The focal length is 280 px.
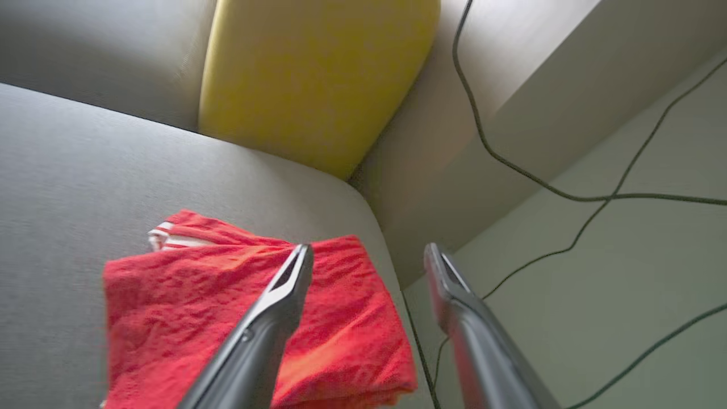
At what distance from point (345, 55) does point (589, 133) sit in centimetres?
38.4

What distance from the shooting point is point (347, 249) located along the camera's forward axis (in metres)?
0.282

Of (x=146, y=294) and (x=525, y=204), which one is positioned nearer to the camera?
(x=146, y=294)

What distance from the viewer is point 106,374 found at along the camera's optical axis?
184mm

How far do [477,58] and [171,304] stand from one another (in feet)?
1.573

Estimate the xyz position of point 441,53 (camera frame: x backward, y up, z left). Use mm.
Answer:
(-453, 283, -126)

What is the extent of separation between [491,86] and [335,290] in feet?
1.160

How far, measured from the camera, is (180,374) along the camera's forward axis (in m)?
0.179

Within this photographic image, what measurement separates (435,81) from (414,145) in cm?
10.6

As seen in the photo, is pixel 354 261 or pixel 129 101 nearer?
pixel 354 261

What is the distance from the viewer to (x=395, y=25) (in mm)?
405

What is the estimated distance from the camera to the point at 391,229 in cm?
52.2

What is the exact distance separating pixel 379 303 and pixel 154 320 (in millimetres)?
172

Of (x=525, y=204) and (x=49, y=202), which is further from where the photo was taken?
(x=525, y=204)

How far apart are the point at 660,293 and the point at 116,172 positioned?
2.149 feet

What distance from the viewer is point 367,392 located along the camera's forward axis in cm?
19.6

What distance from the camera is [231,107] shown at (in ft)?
1.502

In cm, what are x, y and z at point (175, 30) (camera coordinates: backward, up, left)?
(-56.2, 40.7, 39.0)

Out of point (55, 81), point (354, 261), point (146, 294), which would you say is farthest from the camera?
point (55, 81)

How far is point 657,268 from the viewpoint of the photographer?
347mm

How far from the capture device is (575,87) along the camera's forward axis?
0.361 meters

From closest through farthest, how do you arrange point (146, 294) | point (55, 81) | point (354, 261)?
point (146, 294) < point (354, 261) < point (55, 81)

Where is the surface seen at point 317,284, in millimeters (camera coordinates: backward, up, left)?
(-244, -50, 40)
